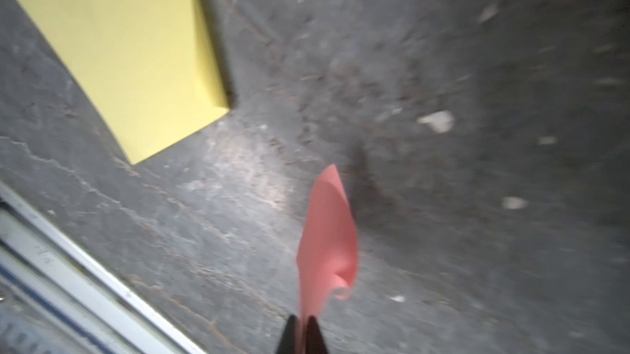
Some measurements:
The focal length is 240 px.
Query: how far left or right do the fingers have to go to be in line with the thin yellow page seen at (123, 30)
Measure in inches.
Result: Roughly 3.2 inches left for the thin yellow page seen at (123, 30).
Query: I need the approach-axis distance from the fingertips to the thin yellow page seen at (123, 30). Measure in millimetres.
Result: Estimated 61 millimetres.
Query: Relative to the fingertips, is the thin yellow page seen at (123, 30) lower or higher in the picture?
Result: The thin yellow page seen at (123, 30) is higher in the picture.
